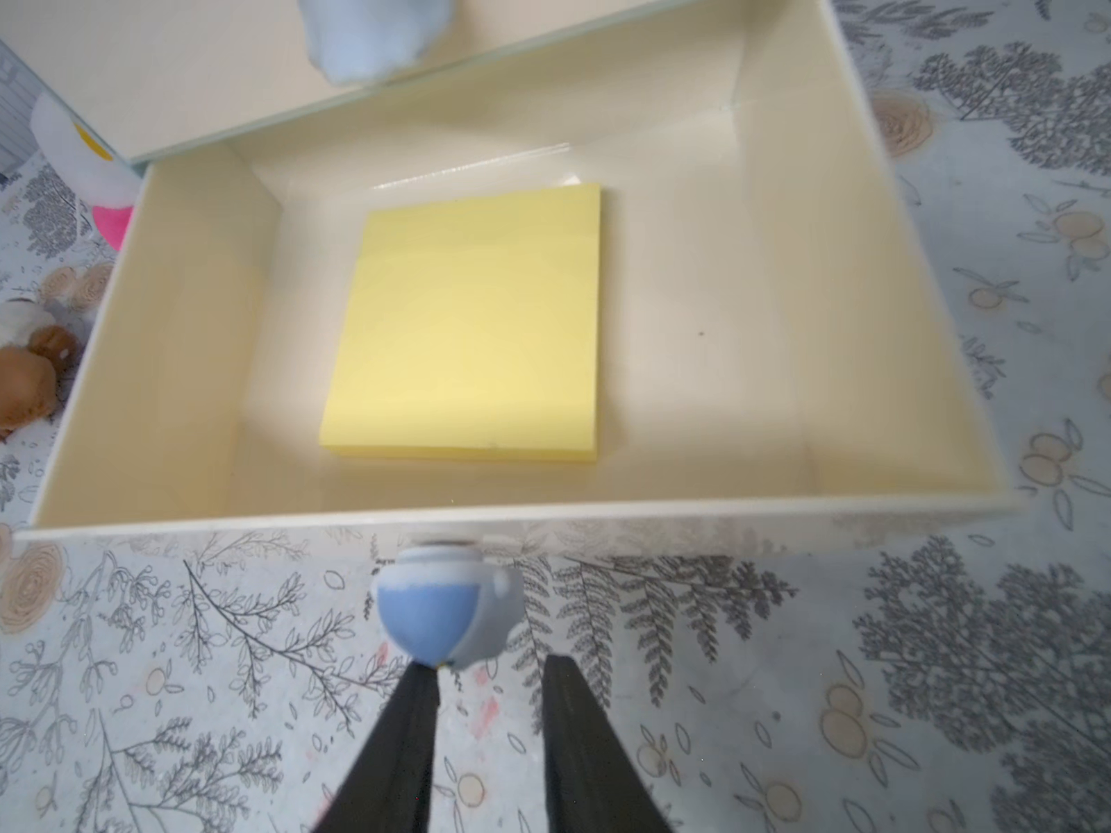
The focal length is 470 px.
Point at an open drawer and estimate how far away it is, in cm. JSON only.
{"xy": [162, 346], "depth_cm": 12.9}
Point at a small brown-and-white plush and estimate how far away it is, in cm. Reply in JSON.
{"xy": [3, 374], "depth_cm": 25.0}
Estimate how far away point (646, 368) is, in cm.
13.1
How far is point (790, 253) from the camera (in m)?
0.117
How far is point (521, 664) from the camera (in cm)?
15.7
